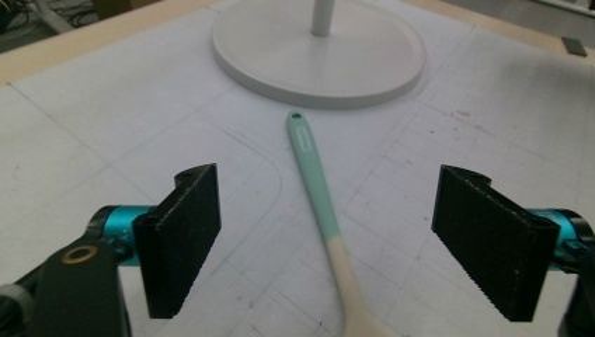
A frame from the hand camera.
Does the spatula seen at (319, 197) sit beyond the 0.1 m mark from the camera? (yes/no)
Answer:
yes
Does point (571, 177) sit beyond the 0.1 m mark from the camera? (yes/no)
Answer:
yes
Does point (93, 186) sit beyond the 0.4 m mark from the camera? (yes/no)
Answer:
no
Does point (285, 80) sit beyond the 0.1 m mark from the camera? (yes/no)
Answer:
yes
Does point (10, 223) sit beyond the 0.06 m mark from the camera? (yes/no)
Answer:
yes
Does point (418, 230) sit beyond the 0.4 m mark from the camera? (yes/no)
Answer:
no
